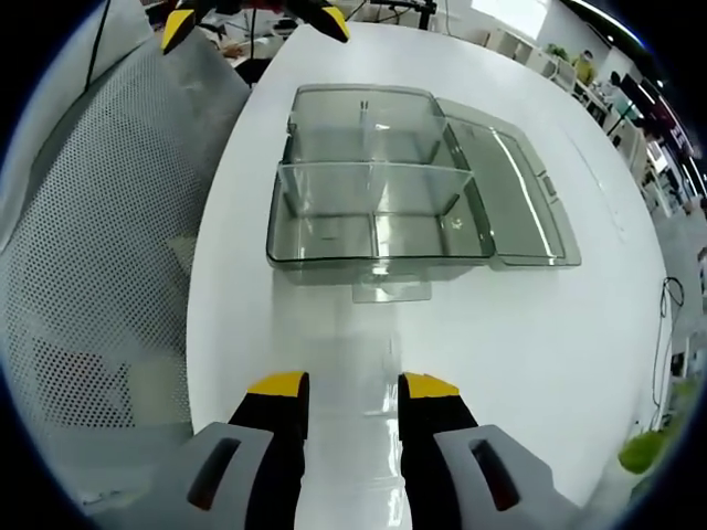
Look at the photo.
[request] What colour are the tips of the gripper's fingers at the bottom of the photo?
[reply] The tips of the gripper's fingers are yellow and black.
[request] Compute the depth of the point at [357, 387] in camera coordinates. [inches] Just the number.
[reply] 5.0
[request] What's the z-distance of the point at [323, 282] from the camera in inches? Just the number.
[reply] 5.5
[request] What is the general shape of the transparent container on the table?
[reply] The transparent container is roughly rectangular.
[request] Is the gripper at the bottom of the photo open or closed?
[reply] The gripper is open.
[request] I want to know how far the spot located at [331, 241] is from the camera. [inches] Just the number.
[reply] 6.1
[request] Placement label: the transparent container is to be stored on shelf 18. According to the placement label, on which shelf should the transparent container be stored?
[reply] The container should be stored on shelf 18.
